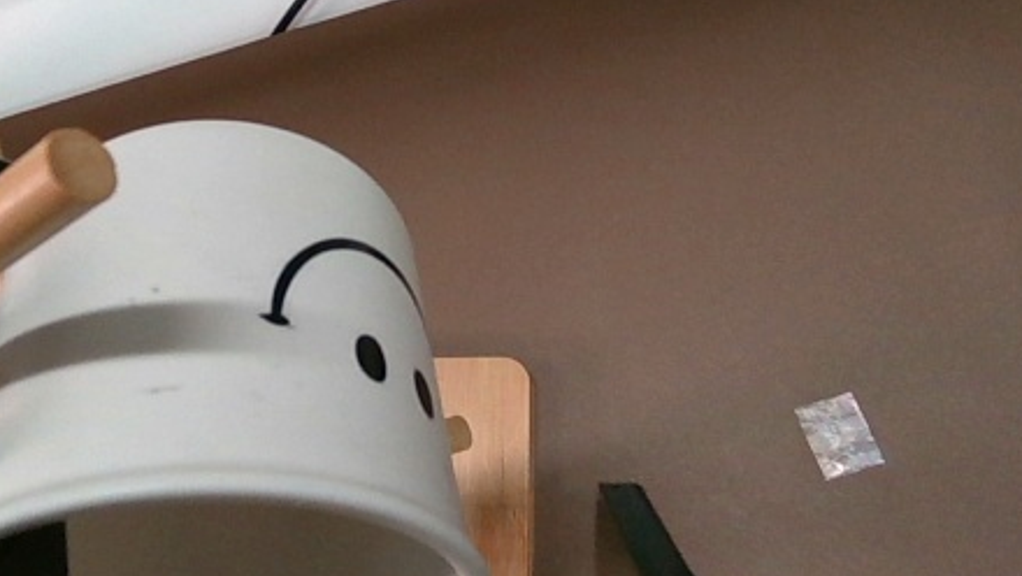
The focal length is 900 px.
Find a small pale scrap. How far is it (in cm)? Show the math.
Location: (837, 430)
Edges: (811, 448), (868, 423)
Apparent span = √((868 − 811)² + (448 − 423)²) = 62 px
Physical span ≈ 2.5 cm
Depth = focal length × physical span / apparent span = 900 × 2.5 / 62 = 36.3 cm
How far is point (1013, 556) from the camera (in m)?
0.329
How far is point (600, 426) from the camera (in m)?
0.394
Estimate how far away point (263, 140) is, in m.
0.172
